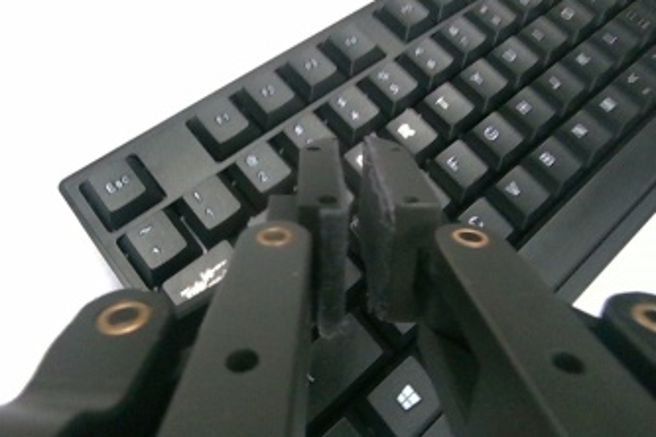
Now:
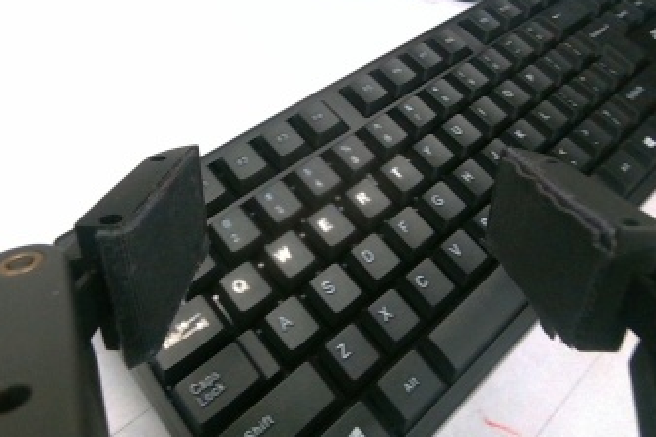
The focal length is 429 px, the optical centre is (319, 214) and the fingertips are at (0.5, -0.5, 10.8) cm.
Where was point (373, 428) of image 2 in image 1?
[426, 385]
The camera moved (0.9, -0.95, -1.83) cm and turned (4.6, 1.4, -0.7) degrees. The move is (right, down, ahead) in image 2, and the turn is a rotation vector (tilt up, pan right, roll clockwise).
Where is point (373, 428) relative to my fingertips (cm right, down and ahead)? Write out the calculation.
Same point in image 1: (426, 385)
Lens distortion: small
With the camera's turn undone = (426, 385) rotated by (-4.6, -1.4, 0.7) degrees = (416, 426)
Shift in x = 416 - 373 = 43 px
Pixels from centre = 416 - 319 = 97 px
Depth = (focal length × move right - pixels from centre × move ahead) / shift = (429 × 0.9 - 97 × (-1.83)) / 43 = (386.1 - (-177.51)) / 43 = 563.61 / 43 = 13.1 cm
Right of the camera = (x - centre x) × depth / focal length = (373 - 319) × 13.1 / 429 = 1.6 cm
Down from the camera = (y - centre y) × depth / focal length = (428 - 214) × 13.1 / 429 = 6.5 cm
From the fingertips = (right, down, depth) - fingertips = (1.6, 6.5, 13.1) - (0.5, -0.5, 10.8) = (1.1, 7.0, 2.3) cm
Between the fingers? no
